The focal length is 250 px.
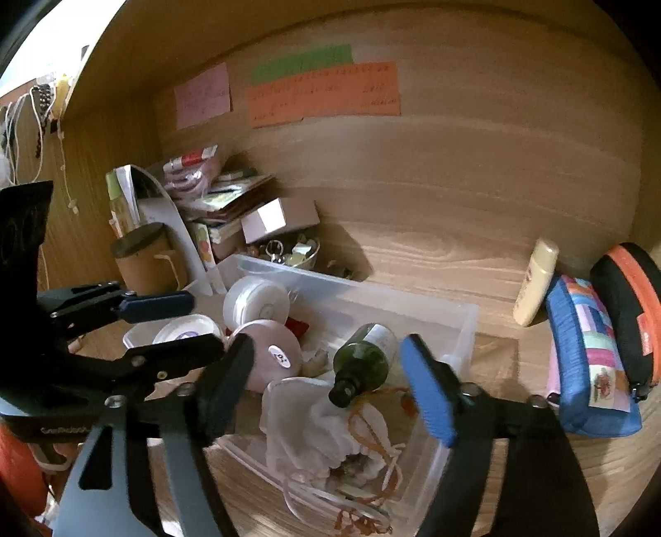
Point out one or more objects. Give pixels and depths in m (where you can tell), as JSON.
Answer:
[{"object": "white drawstring pouch", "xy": [330, 425], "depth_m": 0.128}, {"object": "dark green bottle", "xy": [364, 364], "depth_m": 0.159}, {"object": "small shell", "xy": [315, 359], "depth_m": 0.239}, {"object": "pink round case", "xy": [272, 355], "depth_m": 0.181}, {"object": "black-and-orange case", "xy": [632, 313]}, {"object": "blue patchwork pouch", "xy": [586, 355]}]

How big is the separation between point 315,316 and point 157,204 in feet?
0.869

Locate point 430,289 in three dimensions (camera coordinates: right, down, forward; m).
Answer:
(0.135, 0.019, 0.314)

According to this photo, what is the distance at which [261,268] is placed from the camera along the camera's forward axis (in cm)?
26.4

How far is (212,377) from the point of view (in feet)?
0.257

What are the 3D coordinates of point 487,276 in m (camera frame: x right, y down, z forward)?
(0.197, 0.002, 0.270)

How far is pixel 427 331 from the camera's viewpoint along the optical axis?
0.201 m

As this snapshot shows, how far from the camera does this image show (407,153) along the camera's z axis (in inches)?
9.64

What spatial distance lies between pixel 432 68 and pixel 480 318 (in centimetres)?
27.9

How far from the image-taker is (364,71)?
0.209 m

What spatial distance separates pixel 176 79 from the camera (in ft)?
0.961

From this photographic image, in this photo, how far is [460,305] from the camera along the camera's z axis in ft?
0.562

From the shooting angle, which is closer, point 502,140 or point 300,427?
point 300,427

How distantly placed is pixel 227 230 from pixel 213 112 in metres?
0.207

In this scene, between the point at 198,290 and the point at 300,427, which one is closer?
the point at 300,427

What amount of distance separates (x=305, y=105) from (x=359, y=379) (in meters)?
0.295

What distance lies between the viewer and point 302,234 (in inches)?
12.73
